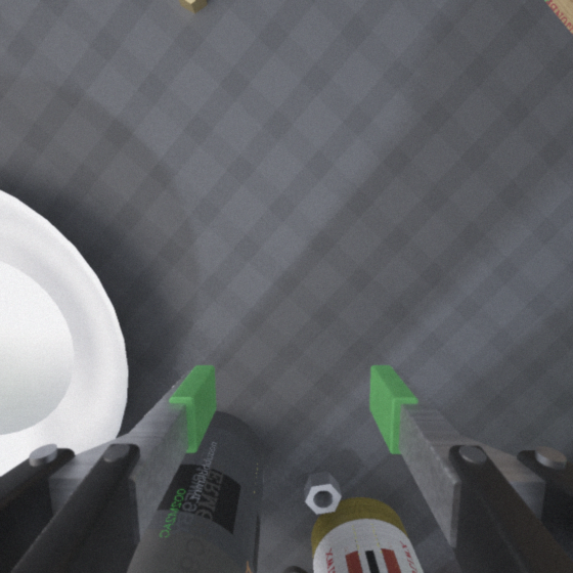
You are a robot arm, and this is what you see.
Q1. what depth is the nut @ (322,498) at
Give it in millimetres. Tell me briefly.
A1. The distance between the lens and the nut @ (322,498) is 186 mm.

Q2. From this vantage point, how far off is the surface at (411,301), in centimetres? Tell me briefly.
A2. The distance from the camera to the surface at (411,301) is 17.0 cm.

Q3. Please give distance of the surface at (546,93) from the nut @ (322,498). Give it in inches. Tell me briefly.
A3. The actual distance between the surface at (546,93) and the nut @ (322,498) is close to 10.3 in.

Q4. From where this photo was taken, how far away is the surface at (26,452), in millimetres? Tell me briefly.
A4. From the viewpoint of this photo, the surface at (26,452) is 172 mm away.

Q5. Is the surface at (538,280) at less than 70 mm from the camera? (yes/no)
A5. No

